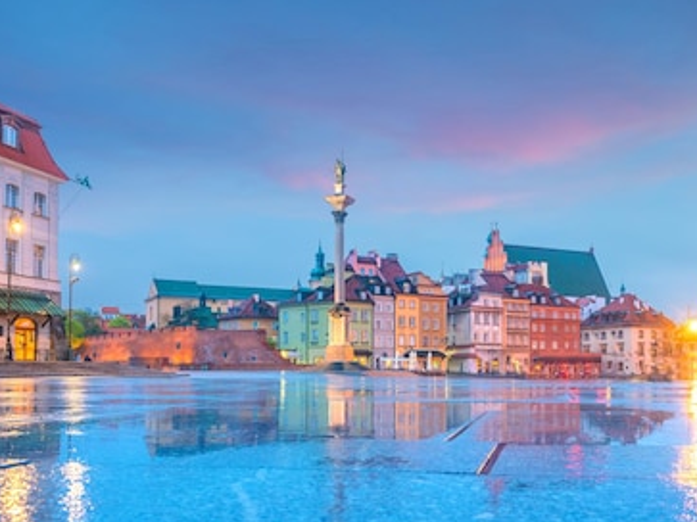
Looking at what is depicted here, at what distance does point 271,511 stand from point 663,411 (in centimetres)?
801

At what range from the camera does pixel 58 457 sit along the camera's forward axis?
4.97 metres

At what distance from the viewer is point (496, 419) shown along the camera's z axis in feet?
27.3

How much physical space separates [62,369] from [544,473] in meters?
37.5

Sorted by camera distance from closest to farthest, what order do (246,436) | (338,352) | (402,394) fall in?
(246,436) < (402,394) < (338,352)

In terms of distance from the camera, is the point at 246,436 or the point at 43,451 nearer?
the point at 43,451

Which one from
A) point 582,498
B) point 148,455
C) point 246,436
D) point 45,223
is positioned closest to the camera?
point 582,498

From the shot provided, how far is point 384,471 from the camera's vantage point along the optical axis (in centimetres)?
439

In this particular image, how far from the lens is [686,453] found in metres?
5.03

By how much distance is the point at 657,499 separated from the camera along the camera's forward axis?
11.4ft

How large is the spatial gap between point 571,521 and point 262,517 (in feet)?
3.86

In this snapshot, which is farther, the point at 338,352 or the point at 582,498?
the point at 338,352

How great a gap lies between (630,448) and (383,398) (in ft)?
30.0

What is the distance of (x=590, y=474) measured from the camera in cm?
418

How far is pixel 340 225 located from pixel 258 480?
63957 mm

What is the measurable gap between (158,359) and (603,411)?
7502 cm

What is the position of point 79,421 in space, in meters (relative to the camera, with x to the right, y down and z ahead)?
(-2.39, 1.44, 7.75)

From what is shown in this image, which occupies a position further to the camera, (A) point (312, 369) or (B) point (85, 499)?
(A) point (312, 369)

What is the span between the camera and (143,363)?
77.5m

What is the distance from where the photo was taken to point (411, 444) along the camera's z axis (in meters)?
5.72

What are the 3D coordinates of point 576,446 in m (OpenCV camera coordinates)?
(1.55, 1.26, 5.55)

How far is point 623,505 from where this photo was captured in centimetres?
337

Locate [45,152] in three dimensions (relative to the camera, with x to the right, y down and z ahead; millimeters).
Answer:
(-18421, -6633, 53202)
